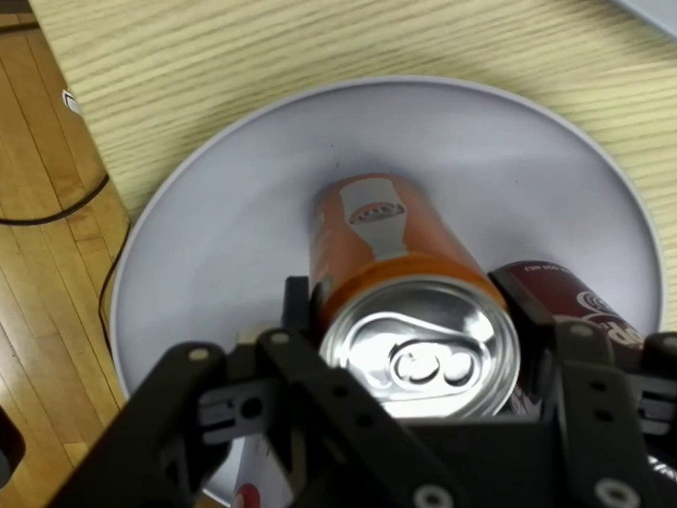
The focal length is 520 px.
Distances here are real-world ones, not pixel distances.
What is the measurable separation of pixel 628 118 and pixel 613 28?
1.48 inches

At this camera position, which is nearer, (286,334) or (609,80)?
(286,334)

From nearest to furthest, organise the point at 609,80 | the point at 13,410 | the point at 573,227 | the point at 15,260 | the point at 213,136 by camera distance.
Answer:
the point at 213,136, the point at 609,80, the point at 573,227, the point at 15,260, the point at 13,410

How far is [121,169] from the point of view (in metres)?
0.219

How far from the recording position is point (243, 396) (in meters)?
0.116

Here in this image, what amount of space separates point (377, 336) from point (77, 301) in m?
1.185

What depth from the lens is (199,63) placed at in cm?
20.4

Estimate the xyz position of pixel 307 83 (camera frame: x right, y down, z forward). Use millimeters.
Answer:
(-13, -70, 211)

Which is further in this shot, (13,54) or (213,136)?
(13,54)

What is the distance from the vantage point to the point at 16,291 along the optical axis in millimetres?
1124

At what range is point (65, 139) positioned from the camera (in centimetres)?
97.4

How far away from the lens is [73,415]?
1.315 metres

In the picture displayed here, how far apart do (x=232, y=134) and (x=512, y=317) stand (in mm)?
124

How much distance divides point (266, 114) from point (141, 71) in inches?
2.15

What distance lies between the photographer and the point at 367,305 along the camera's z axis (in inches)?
5.26

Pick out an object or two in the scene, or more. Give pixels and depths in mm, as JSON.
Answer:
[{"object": "round grey plate", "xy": [214, 233], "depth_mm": 225}, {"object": "orange soda can", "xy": [384, 219], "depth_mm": 167}]

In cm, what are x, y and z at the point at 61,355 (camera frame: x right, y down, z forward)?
(-67.8, 24.7, 122.0)

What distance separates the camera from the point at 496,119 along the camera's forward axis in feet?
0.701
